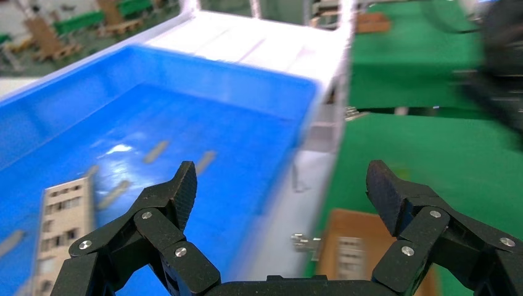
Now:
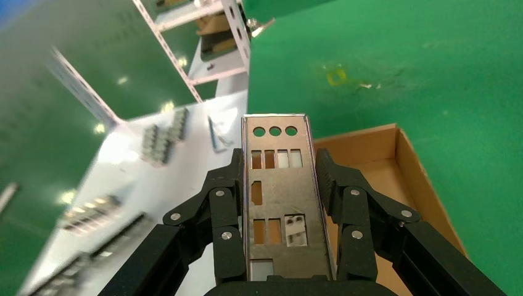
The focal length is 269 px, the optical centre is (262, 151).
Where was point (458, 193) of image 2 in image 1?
[454, 282]
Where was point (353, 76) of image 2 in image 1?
[411, 180]
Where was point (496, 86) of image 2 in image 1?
[508, 227]
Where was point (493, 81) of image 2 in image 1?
[507, 222]
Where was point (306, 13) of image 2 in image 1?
[390, 117]
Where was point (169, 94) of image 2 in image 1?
hidden
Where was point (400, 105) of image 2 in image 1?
hidden
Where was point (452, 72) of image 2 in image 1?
[481, 205]
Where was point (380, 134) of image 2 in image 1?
hidden
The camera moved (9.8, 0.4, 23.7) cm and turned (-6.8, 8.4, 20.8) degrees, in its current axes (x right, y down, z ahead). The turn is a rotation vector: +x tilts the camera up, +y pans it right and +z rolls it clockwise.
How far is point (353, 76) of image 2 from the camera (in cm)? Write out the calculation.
Match in image 1: (411, 180)
Lens distortion: small
Without the rotation = (411, 180) rotated by (6.8, -8.4, -20.8) degrees = (359, 103)
Disparity in y = 103 − 76 = 27 px
Pixels from centre = 103 − 151 = -48 px
Depth = (focal length × move down − pixels from centre × move ahead) ÷ disparity = (269 × 0.4 − (-48) × 23.7) ÷ 27 = (107.6 − (-1137.6)) ÷ 27 = 1245.2 ÷ 27 = 46.1 cm
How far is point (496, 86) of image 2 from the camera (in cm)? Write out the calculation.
Match in image 1: (508, 227)
Lens distortion: small
Without the rotation = (508, 227) rotated by (6.8, -8.4, -20.8) degrees = (447, 114)
Disparity in x = 447 − 496 = -49 px
Pixels from centre = 447 − 262 = 185 px
Depth = (focal length × move right − pixels from centre × move ahead) ÷ disparity = (269 × 9.8 − 185 × 23.7) ÷ (-49) = (2636.2 − 4384.5) ÷ (-49) = -1748.3 ÷ (-49) = 35.7 cm
